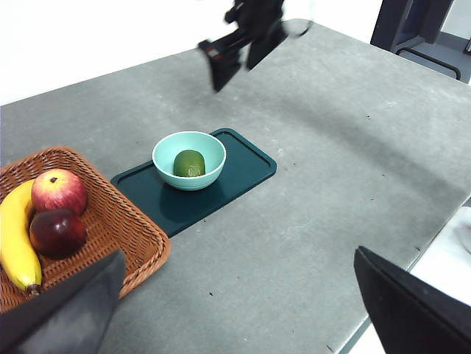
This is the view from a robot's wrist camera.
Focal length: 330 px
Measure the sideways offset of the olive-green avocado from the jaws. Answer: The side-to-side move that centers the gripper on the olive-green avocado is 8.8cm left.
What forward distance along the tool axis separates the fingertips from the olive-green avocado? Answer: The remaining forward travel before the fingers are even with the olive-green avocado is 42.1cm.
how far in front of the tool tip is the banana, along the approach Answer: Depth-wise, along the approach, the banana lies in front of the fingers by 27.2cm.
